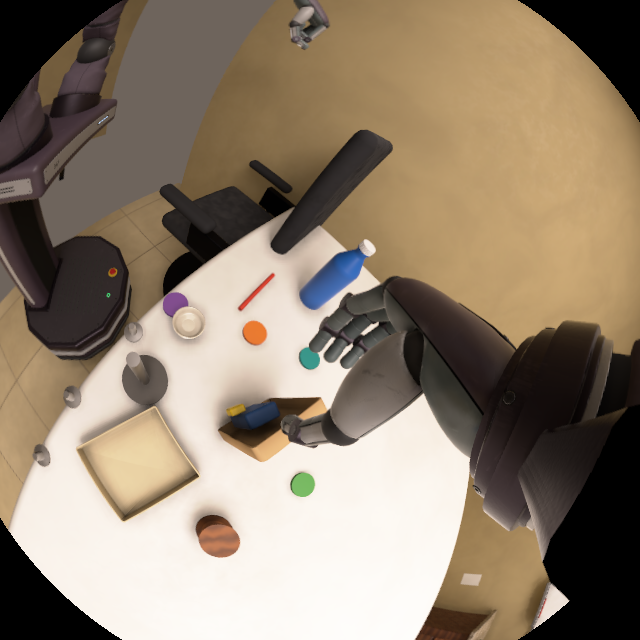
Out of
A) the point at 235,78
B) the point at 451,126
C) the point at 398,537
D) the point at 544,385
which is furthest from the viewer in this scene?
the point at 235,78

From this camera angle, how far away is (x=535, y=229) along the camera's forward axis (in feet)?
2.14

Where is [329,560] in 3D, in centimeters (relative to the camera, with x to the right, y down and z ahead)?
(2.2, 55.5, 31.0)

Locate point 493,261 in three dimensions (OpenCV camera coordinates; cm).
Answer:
(85.2, -28.7, 86.0)

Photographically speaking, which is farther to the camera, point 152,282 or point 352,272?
point 152,282

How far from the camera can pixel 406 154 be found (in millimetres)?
732

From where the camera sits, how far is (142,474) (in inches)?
9.06

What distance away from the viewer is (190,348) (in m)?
0.39

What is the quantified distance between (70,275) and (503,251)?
202.3cm

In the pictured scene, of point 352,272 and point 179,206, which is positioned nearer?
point 352,272

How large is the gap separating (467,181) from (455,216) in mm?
178

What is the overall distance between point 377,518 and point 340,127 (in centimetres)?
141.5

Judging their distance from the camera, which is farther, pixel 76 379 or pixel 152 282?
pixel 152 282

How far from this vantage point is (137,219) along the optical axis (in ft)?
3.60

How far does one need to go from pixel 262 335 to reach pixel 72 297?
941mm

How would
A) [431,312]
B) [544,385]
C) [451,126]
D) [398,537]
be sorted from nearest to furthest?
1. [544,385]
2. [431,312]
3. [398,537]
4. [451,126]

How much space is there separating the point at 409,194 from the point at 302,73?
0.78m

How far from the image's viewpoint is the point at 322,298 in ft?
1.87

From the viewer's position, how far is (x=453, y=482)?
666mm

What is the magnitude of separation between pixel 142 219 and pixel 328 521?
1.86m

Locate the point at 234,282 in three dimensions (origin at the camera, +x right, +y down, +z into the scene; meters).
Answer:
(-0.205, -0.090, 0.512)

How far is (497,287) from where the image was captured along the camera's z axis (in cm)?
92.8

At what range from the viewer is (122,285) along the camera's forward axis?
0.73m
